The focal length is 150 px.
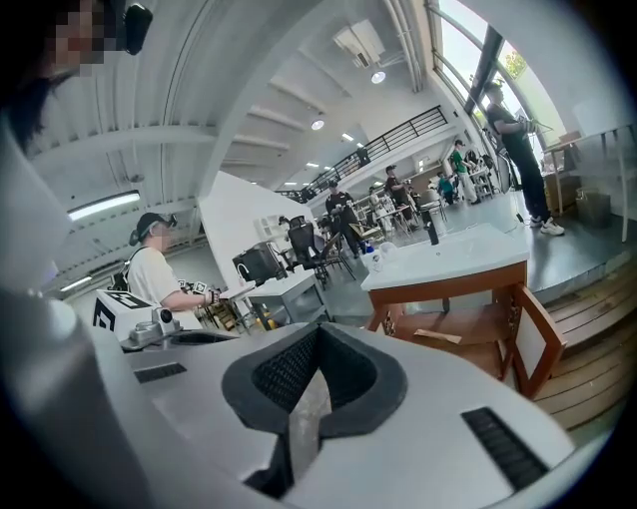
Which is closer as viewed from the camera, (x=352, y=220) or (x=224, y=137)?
(x=224, y=137)

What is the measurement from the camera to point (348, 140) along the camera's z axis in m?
5.224

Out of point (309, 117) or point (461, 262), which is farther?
point (309, 117)

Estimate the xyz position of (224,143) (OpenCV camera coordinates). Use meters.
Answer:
(-1.211, -1.412, 1.478)

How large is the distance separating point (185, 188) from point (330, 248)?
2870 millimetres

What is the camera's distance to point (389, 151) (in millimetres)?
4643

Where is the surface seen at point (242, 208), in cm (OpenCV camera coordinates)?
(-204.0, -122.9, 369.2)

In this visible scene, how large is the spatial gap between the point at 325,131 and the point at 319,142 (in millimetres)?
512

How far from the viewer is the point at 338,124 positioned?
4645 mm

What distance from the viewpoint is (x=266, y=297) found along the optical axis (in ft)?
3.978

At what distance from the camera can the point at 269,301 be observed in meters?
1.206

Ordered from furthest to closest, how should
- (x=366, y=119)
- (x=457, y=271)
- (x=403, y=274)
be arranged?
(x=366, y=119)
(x=403, y=274)
(x=457, y=271)

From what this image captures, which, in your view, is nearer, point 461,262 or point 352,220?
point 461,262

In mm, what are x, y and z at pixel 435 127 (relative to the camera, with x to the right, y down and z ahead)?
(3991, -4314, 3374)

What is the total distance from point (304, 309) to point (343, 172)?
618.9cm

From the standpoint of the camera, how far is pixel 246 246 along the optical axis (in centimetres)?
349.2

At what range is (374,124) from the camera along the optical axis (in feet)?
14.501

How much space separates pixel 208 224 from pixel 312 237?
7.388 feet

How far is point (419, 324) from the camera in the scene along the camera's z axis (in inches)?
25.67

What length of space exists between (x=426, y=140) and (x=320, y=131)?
3877 mm

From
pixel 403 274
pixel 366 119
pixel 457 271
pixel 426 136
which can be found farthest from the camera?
pixel 366 119

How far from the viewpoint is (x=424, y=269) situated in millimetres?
495

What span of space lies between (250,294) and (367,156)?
627.5cm
